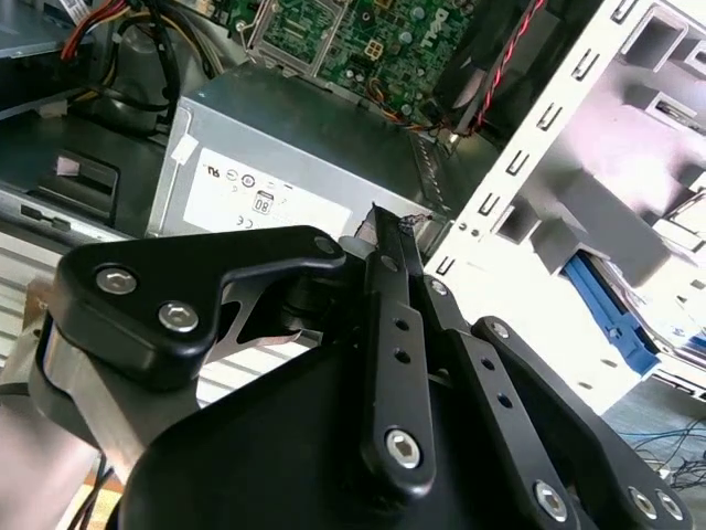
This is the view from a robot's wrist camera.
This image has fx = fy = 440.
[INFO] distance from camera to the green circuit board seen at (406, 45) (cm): 30.3
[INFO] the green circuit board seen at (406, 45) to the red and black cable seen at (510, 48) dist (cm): 15.2
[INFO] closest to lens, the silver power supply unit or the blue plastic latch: silver power supply unit
